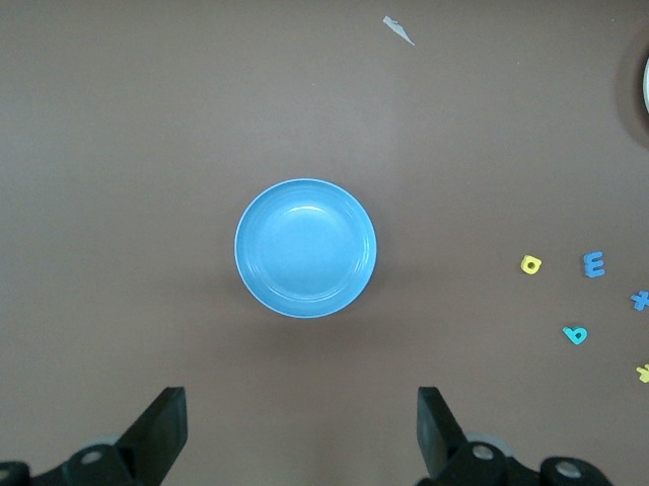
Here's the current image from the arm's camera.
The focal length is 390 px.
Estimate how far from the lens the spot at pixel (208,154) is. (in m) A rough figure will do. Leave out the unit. 0.55
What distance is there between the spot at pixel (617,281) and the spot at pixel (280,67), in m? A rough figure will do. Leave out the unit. 0.59
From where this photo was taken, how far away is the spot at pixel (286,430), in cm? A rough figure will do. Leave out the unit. 61
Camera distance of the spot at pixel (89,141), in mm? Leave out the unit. 546
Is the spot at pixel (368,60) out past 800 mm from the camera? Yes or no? no
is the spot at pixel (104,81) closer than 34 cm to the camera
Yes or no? no
